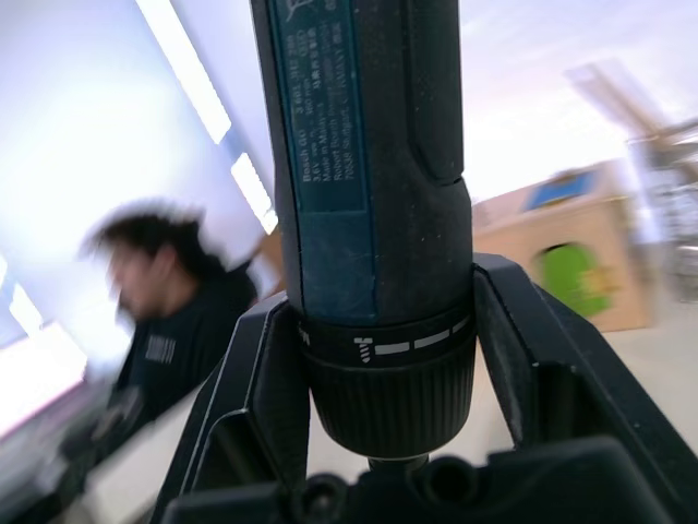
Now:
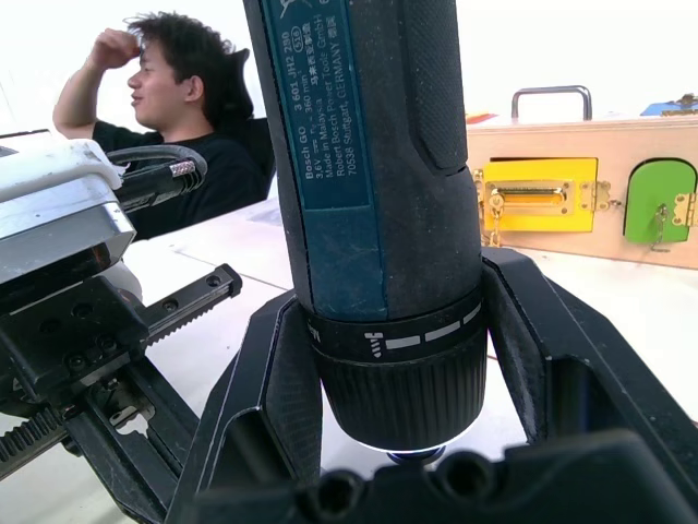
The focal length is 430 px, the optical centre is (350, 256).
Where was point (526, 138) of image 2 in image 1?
hidden
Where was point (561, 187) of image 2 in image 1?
hidden
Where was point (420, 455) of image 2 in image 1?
on the gripper
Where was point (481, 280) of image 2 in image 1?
on the gripper
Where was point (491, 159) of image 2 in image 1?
hidden
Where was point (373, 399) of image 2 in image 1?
on the gripper
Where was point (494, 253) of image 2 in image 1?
on the gripper
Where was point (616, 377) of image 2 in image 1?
on the gripper
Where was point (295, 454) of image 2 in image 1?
on the gripper
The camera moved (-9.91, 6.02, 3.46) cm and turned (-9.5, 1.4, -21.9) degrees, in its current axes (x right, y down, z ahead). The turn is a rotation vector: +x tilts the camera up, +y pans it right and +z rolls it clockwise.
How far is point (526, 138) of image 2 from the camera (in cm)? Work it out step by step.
In image 1: hidden, so can't triangulate
Depth by eye ≈ 36.5 cm
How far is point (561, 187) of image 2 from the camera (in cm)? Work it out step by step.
In image 1: hidden, so can't triangulate
Depth by eye ≈ 35.7 cm
